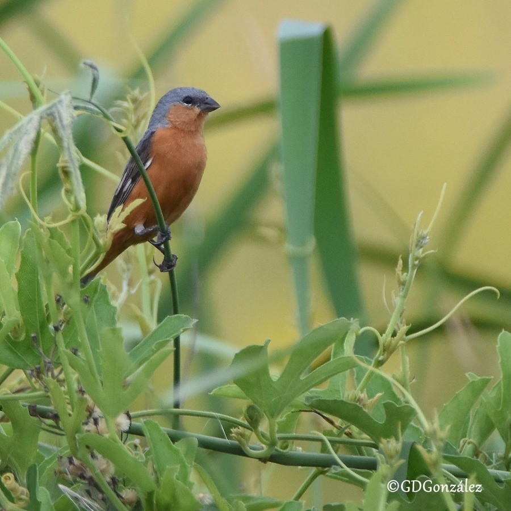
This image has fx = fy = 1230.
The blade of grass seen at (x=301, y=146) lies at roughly 55.2 cm from the camera.
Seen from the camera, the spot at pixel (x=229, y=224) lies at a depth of 72.2 cm.
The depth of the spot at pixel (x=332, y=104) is 60.6 cm.
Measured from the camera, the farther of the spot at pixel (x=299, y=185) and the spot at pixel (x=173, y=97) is the spot at pixel (x=173, y=97).
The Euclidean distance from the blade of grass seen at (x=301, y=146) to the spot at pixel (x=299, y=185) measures 1.8 cm.
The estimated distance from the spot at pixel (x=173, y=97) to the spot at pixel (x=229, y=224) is 10.5 cm.
